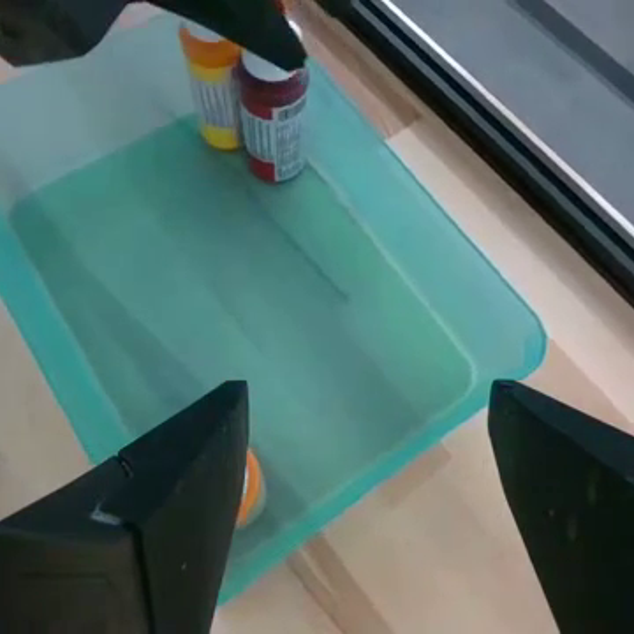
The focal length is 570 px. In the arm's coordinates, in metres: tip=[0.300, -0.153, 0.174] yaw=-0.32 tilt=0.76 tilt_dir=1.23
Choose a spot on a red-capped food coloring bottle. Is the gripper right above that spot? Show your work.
Red-capped food coloring bottle: at (275, 122)
Spot straight below the gripper: (344, 502)
Error right in the image ≈ -0.037 m
Error up in the image ≈ 0.174 m
Image right, in the arm's axes = (cos(yaw), sin(yaw)) = (cos(-0.32), sin(-0.32)) = (0.949, -0.315)
Image up, in the arm's axes = (-sin(yaw), cos(yaw)) = (0.315, 0.949)
Move = error right × image right + error up × image up = -0.037 × (0.949, -0.315) + 0.174 × (0.315, 0.949) = (0.020, 0.177) m
New position = tip + move = (0.300, -0.153) + (0.020, 0.177) = (0.320, 0.024) m
Length of the move = √(0.020² + 0.177²) = 0.178 m
Lined up (within 0.02 m)? 0.178 ≥ 0.02, so no
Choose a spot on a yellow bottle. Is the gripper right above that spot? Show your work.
Yellow bottle: at (213, 97)
Spot straight below the gripper: (344, 502)
Error right in the image ≈ -0.070 m
Error up in the image ≈ 0.196 m
Image right, in the arm's axes = (cos(yaw), sin(yaw)) = (cos(-0.32), sin(-0.32)) = (0.949, -0.315)
Image up, in the arm's axes = (-sin(yaw), cos(yaw)) = (0.315, 0.949)
Move = error right × image right + error up × image up = -0.070 × (0.949, -0.315) + 0.196 × (0.315, 0.949) = (-0.005, 0.208) m
New position = tip + move = (0.300, -0.153) + (-0.005, 0.208) = (0.295, 0.055) m
Length of the move = √((-0.005)² + 0.208²) = 0.208 m
Lined up (within 0.02 m)? 0.208 ≥ 0.02, so no
